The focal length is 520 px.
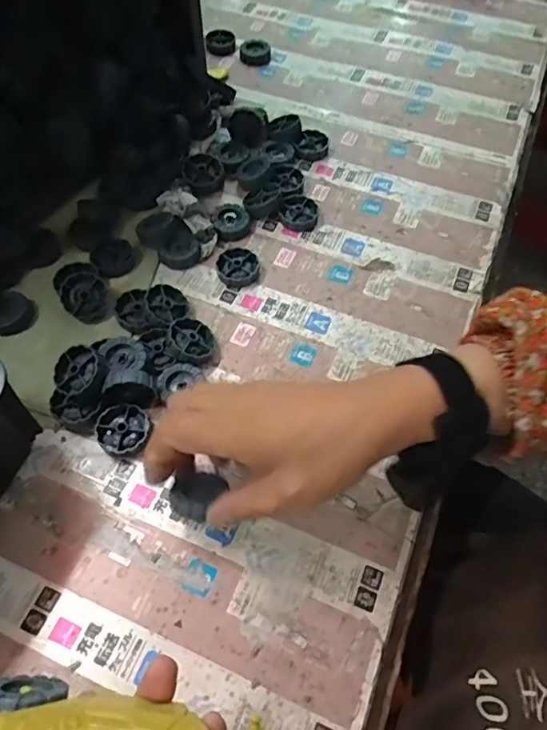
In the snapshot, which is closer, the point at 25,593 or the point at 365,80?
the point at 25,593

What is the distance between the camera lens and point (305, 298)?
470mm

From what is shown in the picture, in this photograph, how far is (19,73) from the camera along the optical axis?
1.566ft

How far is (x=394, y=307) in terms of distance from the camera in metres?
0.469

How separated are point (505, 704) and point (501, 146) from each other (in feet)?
1.640

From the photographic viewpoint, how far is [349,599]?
34.4 cm

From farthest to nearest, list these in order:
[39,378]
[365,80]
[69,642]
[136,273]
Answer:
[365,80]
[136,273]
[39,378]
[69,642]

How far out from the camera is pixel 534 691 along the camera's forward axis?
0.874 ft

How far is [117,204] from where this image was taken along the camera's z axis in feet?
1.710

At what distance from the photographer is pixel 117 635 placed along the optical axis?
0.331 m

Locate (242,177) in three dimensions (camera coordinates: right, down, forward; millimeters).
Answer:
(-31, -190, 530)

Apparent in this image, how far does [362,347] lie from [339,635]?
0.723 ft

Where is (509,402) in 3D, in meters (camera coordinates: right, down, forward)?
(0.135, 0.021, 0.299)

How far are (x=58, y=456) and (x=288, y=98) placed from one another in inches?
18.35

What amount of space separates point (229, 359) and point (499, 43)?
46.5cm

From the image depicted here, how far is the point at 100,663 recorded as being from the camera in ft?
1.058

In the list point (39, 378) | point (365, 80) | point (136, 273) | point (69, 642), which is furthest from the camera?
point (365, 80)

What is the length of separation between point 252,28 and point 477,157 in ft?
1.214

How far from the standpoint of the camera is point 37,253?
1.588ft

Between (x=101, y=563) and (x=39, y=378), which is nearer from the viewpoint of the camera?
(x=101, y=563)

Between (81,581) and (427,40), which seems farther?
(427,40)

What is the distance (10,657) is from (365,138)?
55.8 cm

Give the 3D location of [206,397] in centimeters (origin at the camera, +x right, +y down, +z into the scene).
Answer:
(-4.1, 2.0, 32.0)
